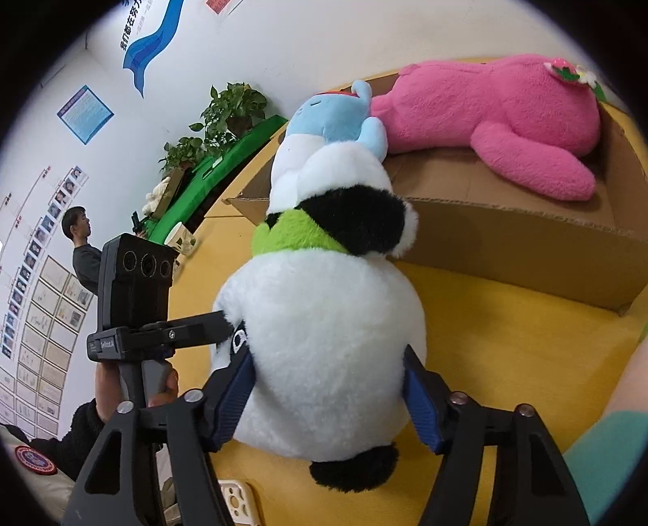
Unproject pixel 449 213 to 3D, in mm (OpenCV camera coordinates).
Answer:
(77, -32, 139)

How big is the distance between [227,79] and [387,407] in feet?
5.431

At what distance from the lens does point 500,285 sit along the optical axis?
6.42 inches

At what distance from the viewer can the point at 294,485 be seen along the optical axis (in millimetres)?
148

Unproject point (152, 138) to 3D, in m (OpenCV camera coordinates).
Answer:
(-1.704, -1.277, 1.838)

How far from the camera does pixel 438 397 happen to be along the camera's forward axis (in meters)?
0.071

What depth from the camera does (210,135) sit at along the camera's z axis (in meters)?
1.171

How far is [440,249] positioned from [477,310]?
5.6 centimetres

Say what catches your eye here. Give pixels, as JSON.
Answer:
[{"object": "standing person", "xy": [82, 247]}, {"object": "pale phone case", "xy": [239, 501]}, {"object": "teal-and-pink plush", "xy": [613, 430]}]

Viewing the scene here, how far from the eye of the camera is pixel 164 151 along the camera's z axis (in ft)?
6.479

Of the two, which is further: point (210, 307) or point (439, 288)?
point (210, 307)

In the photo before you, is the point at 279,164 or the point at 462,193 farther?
the point at 279,164

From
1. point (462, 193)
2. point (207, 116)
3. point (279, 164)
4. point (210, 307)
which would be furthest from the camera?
point (207, 116)

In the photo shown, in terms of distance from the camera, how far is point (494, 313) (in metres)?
0.155

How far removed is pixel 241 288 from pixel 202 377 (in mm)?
247

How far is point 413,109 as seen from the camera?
238 millimetres

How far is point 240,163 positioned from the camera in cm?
119.5

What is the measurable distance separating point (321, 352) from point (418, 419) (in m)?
0.048
